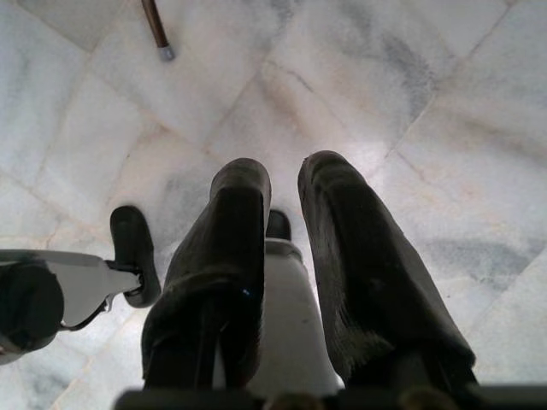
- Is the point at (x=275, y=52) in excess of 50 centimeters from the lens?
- yep
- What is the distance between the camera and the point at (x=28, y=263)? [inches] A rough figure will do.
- about 13 inches
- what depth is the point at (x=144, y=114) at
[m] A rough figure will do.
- about 0.63 meters
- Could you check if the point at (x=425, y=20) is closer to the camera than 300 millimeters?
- nope
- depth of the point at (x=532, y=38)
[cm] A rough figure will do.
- about 59 centimeters
